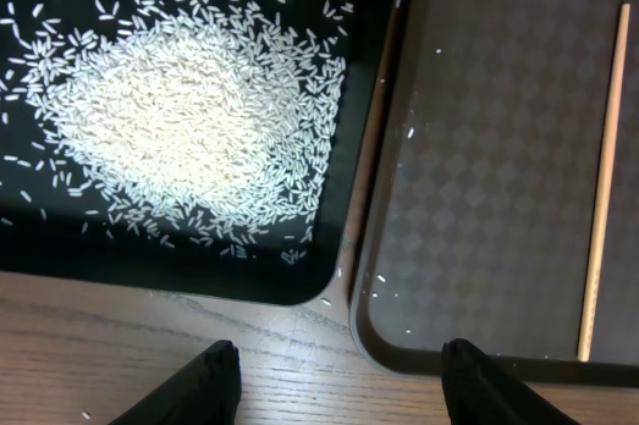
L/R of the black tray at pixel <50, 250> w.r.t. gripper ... left
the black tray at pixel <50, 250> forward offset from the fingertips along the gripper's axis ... 0.112 meters
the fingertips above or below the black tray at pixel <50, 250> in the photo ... below
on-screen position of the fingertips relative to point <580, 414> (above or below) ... above
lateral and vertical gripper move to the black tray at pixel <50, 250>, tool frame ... 0.154 meters to the left / 0.036 meters down
